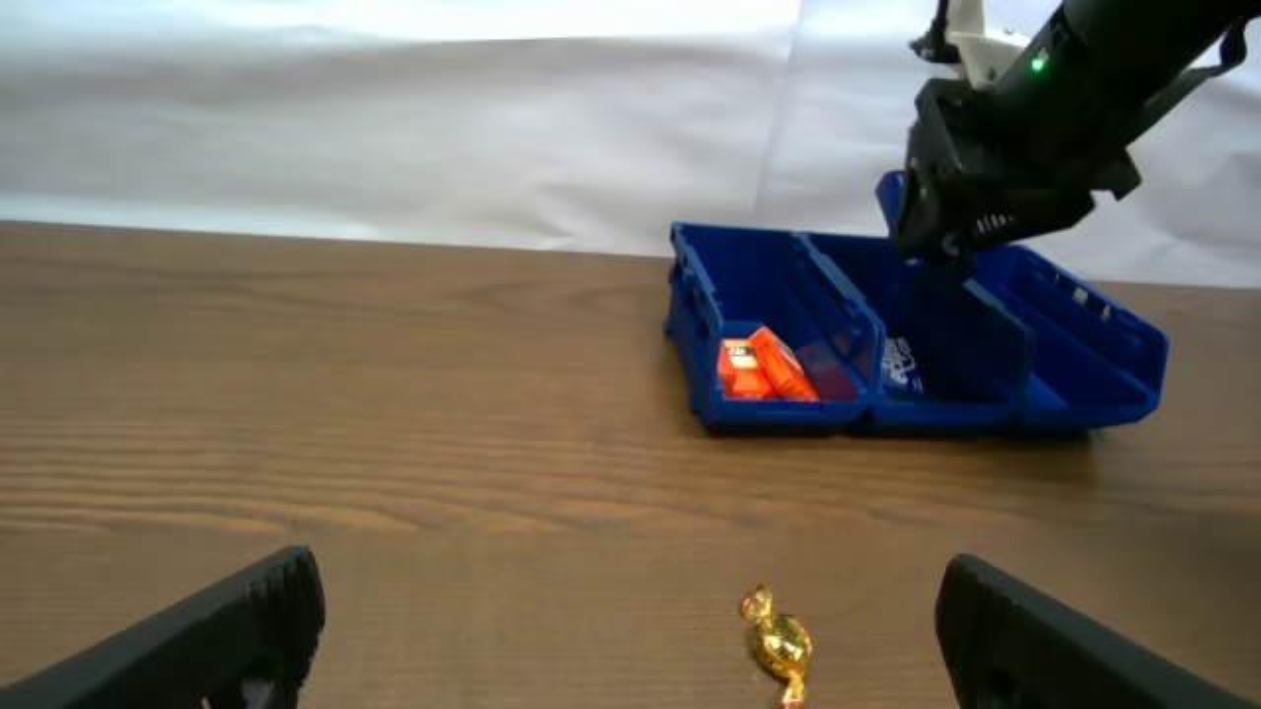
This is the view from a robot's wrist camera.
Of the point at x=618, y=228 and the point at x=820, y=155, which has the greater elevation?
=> The point at x=820, y=155.
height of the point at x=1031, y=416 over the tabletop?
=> ~2.8 centimetres.
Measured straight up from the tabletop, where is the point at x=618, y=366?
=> ~0.0 centimetres.
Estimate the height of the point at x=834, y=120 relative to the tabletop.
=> ~14.2 centimetres.
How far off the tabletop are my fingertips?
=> ~16.7 centimetres.
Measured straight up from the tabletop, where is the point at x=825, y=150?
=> ~11.6 centimetres.
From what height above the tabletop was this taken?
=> ~24.9 centimetres.
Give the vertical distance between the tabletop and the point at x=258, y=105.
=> ~11.4 centimetres.
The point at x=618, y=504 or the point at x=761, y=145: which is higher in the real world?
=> The point at x=761, y=145.
